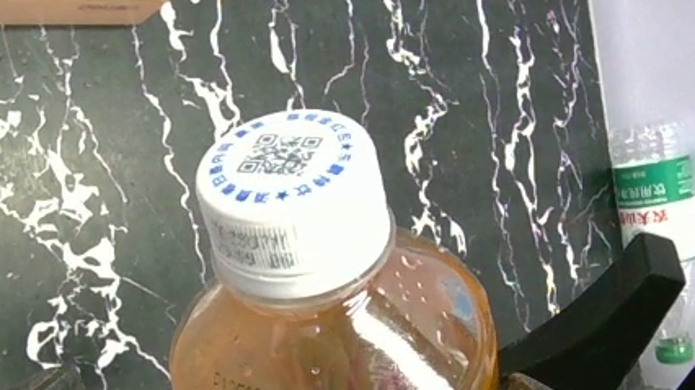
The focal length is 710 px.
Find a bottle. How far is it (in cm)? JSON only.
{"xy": [335, 343], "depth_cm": 12.5}
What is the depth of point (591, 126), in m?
0.627
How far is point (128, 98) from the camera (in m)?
0.387
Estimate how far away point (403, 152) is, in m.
0.502
